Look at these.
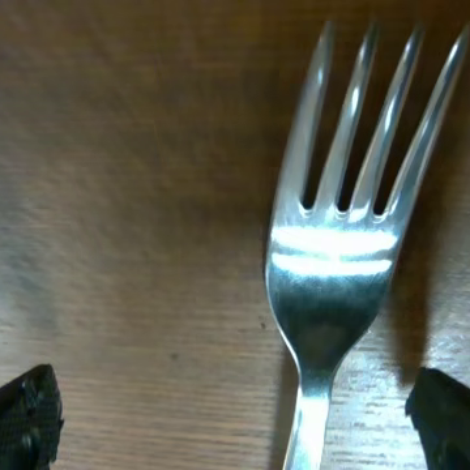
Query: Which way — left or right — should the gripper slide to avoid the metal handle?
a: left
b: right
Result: a
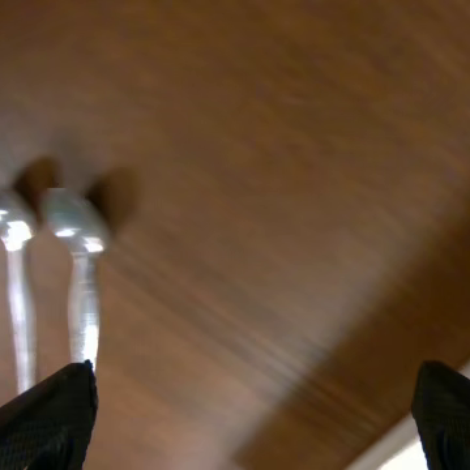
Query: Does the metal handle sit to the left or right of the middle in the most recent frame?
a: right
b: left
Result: b
